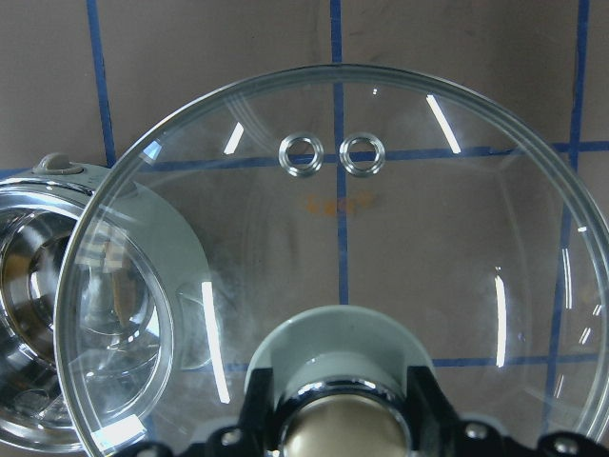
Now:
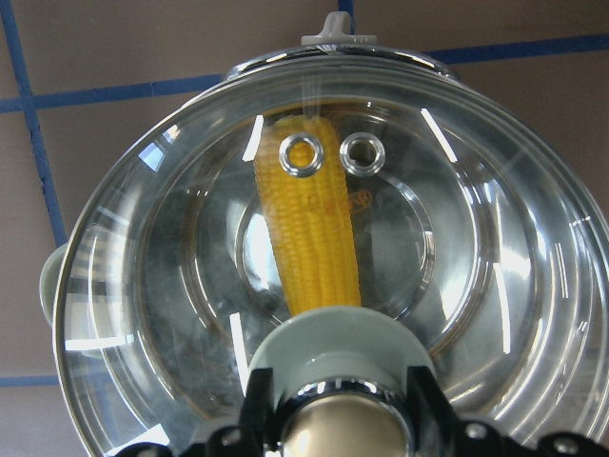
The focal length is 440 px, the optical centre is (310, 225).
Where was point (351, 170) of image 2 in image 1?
moved
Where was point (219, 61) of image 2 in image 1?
[27, 161]
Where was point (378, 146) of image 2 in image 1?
moved
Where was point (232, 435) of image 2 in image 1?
on the gripper
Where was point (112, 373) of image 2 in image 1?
out of view
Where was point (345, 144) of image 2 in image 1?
moved
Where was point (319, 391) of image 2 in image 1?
moved
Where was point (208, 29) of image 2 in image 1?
[20, 141]
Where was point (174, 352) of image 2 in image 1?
out of view
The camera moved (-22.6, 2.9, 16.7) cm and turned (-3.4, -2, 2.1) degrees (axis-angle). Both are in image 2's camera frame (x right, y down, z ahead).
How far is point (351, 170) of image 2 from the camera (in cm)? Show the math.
In image 1: it moved, so can't triangulate
Estimated depth ≈ 24.4 cm
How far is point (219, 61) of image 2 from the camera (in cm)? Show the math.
In image 1: (27, 161)
Lens distortion: small
Without the rotation = (27, 161) rotated by (3.4, 2, -2.1) degrees = (43, 146)
Shift in x = 43 − 219 = -176 px
Pixels from centre = 43 − 310 = -267 px
Depth = (focal length × move right − pixels from centre × move ahead) ÷ shift = (440 × (-22.6) − (-267) × 16.7) ÷ (-176) = (-9944 − (-4458.9)) ÷ (-176) = -5485.1 ÷ (-176) = 31.2 cm
